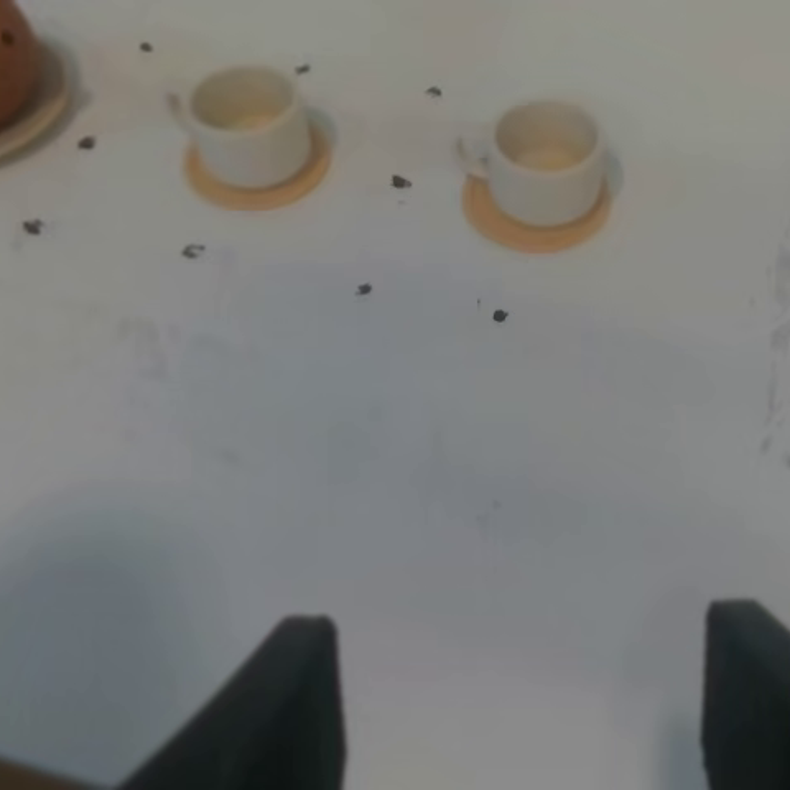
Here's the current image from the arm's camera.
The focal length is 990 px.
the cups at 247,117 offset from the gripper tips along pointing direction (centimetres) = 41.4
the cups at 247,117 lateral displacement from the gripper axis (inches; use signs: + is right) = -4.5
